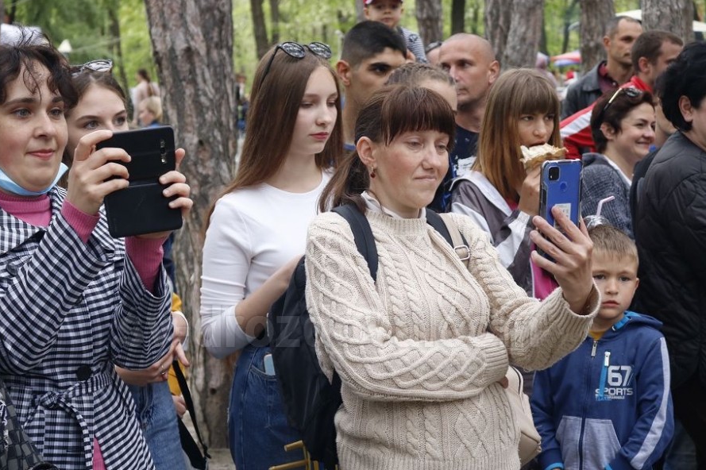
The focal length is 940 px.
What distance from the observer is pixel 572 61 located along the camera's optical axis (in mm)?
43061

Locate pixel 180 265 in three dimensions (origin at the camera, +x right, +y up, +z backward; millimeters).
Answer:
(-1225, -217, -6691)

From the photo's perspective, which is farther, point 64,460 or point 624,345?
point 624,345

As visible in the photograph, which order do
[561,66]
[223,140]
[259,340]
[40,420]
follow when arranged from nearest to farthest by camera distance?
[40,420] → [259,340] → [223,140] → [561,66]

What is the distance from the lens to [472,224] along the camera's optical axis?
134 inches

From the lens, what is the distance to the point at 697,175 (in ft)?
14.8

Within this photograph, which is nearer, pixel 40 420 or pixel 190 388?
pixel 40 420

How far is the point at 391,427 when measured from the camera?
3.01 m

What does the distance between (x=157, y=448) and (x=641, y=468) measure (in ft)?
6.85

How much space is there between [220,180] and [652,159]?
2.86m

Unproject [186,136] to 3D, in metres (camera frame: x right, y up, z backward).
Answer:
(-1.11, 0.66, -6.30)

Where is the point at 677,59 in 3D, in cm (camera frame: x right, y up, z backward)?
(168, 91, -488)

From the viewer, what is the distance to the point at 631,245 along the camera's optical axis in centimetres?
444

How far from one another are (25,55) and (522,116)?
8.14 feet

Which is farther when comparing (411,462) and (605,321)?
(605,321)

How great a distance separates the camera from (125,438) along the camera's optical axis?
308cm

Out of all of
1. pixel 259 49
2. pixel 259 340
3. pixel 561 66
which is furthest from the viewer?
pixel 561 66

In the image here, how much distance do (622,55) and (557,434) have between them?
5.57 meters

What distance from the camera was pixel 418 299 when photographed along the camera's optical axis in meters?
3.02

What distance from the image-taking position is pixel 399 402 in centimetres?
300

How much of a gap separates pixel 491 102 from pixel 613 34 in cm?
506

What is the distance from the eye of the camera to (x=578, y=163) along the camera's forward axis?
9.40 ft

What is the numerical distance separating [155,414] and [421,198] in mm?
1339
